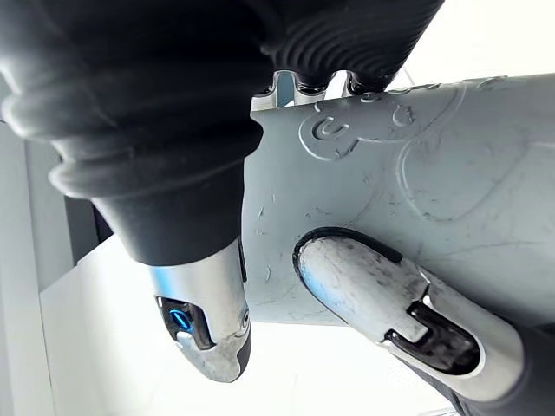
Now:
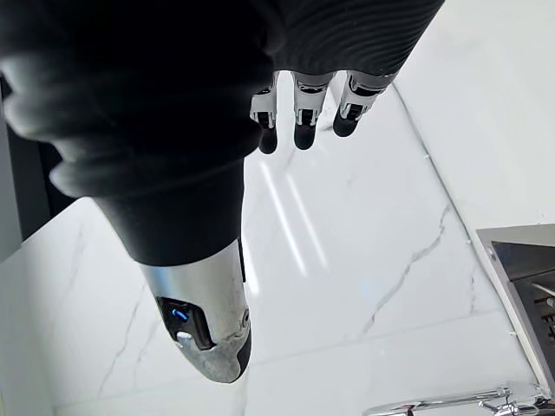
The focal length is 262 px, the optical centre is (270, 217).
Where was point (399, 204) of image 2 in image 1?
hidden
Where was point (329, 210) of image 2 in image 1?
hidden
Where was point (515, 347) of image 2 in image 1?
hidden
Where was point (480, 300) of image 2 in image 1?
hidden
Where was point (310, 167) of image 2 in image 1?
hidden
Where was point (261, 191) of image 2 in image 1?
hidden
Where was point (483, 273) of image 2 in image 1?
hidden
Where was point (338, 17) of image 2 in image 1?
on the gripper
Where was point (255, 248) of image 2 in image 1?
hidden
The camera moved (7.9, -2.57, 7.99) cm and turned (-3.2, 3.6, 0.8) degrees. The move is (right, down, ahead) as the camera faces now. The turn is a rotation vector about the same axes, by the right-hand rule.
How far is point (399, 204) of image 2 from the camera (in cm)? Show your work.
In image 1: hidden, so can't triangulate
Depth by eye ≈ 61.3 cm
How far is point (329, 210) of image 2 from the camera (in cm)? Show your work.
In image 1: hidden, so can't triangulate
Depth by eye ≈ 68.8 cm
